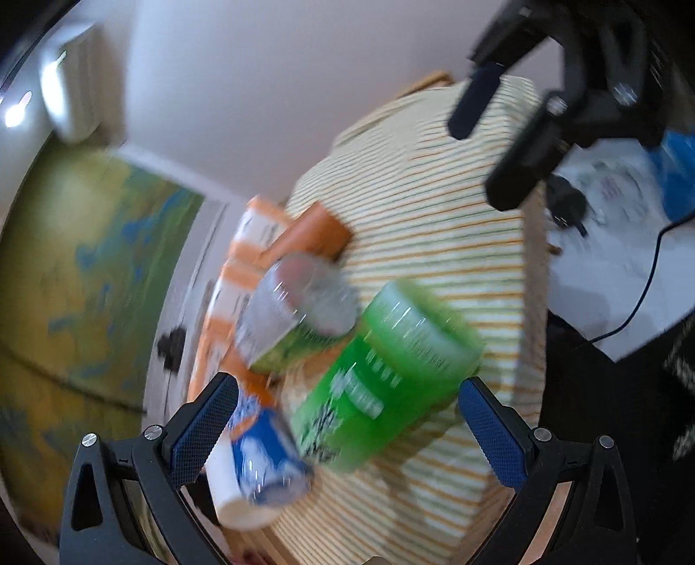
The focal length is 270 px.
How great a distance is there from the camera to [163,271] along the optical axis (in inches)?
52.79

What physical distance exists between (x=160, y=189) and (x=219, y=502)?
1768 millimetres

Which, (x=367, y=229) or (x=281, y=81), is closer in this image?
(x=367, y=229)

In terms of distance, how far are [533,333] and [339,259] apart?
0.207 m

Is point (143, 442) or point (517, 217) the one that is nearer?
point (143, 442)

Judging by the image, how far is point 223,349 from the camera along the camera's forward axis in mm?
339

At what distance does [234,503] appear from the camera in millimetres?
183

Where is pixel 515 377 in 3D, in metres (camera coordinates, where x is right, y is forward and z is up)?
(0.091, 0.121, -0.044)

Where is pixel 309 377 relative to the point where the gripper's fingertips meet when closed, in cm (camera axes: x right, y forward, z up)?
(-3.9, 12.6, -4.6)

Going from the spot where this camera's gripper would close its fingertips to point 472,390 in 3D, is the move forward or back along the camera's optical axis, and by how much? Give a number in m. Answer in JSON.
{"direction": "back", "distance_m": 0.037}

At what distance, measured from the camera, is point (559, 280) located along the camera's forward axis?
2.024ft

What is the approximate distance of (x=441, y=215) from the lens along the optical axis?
208 mm

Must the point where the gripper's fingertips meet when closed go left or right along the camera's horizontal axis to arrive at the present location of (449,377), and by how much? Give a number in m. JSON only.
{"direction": "right", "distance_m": 0.047}

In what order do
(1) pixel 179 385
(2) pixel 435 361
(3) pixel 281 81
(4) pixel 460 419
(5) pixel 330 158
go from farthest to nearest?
(1) pixel 179 385 > (3) pixel 281 81 > (5) pixel 330 158 > (4) pixel 460 419 > (2) pixel 435 361

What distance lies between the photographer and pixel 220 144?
1138 mm

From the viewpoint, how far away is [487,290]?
155 millimetres

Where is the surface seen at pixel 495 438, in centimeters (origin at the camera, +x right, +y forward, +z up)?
(4.9, 7.0, -4.7)

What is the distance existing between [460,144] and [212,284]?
954 millimetres

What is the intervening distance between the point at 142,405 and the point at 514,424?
1844 mm

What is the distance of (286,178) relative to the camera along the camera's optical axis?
54.57 inches

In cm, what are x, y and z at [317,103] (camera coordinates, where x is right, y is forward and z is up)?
(-12.1, 83.4, 74.6)

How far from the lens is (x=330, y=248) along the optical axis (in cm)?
26.0

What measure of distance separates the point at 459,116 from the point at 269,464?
0.280m

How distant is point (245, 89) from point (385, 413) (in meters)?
1.183

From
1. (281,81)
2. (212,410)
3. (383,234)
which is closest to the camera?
(212,410)

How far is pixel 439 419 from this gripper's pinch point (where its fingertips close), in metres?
0.074

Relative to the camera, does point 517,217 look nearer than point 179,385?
Yes
